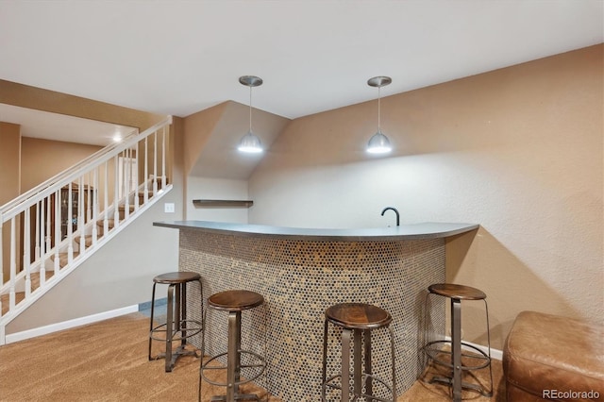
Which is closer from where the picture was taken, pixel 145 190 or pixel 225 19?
pixel 225 19

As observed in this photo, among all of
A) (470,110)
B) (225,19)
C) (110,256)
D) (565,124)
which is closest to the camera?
(225,19)

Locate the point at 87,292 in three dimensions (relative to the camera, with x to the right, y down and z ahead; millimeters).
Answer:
(-2296, 974, 3209)

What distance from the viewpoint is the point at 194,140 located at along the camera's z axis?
3.87m

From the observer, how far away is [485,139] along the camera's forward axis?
2.59 metres

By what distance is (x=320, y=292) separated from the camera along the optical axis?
1.90 metres

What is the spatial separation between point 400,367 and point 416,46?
89.6 inches

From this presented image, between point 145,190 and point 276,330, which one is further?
point 145,190

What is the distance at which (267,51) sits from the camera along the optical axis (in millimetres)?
2275

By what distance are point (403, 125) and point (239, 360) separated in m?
2.60

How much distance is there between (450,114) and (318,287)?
81.0 inches

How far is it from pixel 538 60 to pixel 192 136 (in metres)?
3.64

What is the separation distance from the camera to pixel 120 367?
2332 mm

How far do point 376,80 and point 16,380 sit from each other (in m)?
3.70

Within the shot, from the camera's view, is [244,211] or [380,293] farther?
[244,211]

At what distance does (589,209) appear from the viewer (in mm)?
2162

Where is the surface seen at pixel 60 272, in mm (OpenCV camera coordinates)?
(-2446, 723, 3043)

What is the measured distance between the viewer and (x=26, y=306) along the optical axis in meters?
2.82

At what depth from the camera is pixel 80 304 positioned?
124 inches

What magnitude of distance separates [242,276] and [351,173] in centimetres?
187

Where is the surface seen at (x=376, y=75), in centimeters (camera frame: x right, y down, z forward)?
(66, -112, 267)

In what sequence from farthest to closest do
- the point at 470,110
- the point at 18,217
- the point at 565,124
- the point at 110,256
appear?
the point at 18,217 > the point at 110,256 > the point at 470,110 > the point at 565,124

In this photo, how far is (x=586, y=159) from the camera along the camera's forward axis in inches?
85.7
